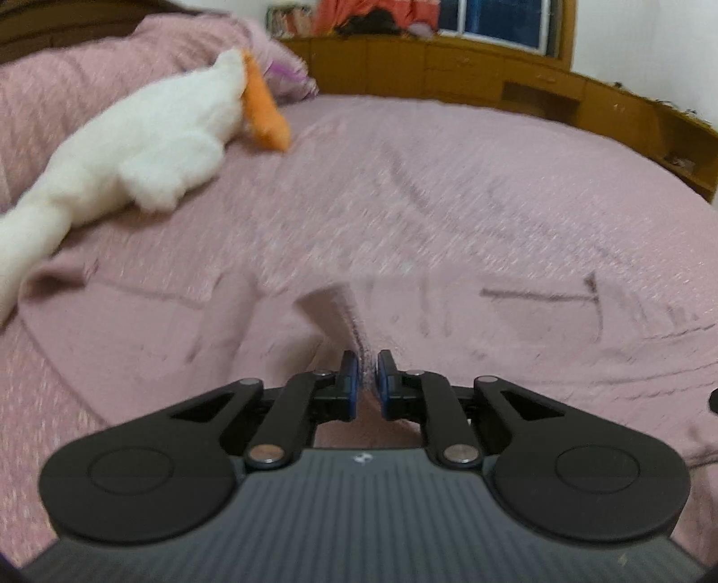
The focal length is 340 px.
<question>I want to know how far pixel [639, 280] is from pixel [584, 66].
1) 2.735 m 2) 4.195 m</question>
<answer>1) 2.735 m</answer>
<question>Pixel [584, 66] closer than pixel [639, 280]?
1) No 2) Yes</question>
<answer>1) No</answer>
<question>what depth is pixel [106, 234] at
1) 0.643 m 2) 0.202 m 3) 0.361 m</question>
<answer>3) 0.361 m</answer>
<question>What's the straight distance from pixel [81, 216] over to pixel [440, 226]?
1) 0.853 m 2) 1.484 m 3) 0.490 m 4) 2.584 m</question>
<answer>3) 0.490 m</answer>
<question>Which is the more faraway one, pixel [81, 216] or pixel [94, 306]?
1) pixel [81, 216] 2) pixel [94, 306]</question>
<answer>1) pixel [81, 216]</answer>
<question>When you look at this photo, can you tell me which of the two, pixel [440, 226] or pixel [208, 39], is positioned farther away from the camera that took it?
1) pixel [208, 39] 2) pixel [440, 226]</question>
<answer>1) pixel [208, 39]</answer>
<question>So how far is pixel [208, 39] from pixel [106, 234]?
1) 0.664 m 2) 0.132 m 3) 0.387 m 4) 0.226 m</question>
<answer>1) 0.664 m</answer>
